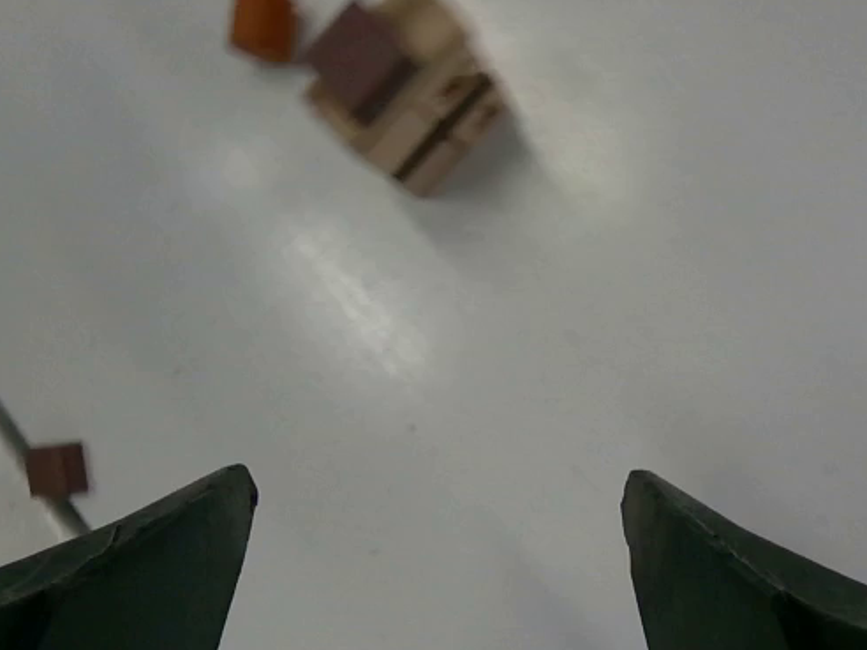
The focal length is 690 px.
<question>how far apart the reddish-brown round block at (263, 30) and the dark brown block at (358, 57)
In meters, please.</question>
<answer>0.115</answer>
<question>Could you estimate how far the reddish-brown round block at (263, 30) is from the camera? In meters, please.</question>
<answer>0.331</answer>
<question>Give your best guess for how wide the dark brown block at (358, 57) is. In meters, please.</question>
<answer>0.033</answer>
